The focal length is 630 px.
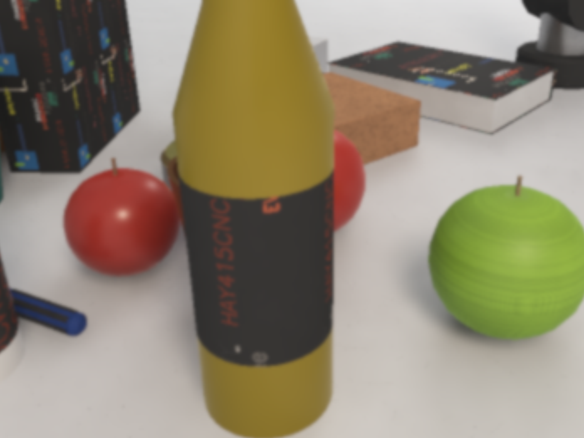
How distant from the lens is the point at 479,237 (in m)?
0.29

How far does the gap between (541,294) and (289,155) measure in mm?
145

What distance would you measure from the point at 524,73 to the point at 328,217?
48.2 cm

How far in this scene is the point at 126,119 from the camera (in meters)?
0.62

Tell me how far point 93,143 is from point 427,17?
73.0 cm

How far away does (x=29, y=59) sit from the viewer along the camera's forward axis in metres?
0.48

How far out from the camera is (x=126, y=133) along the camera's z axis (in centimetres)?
60.3

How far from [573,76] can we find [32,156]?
0.56 meters

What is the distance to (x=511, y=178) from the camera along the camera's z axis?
49.6 cm

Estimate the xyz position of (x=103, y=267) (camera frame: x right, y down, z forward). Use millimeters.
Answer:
(-106, 27, 365)

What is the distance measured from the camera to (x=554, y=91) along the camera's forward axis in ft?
2.28

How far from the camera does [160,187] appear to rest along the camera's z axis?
37.5 centimetres

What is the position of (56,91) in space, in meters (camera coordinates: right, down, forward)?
(-0.180, -0.098, 0.489)

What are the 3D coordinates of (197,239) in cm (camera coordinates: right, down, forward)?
(-3.5, 0.7, 23.9)

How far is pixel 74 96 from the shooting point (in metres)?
0.51

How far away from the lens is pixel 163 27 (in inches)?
40.48
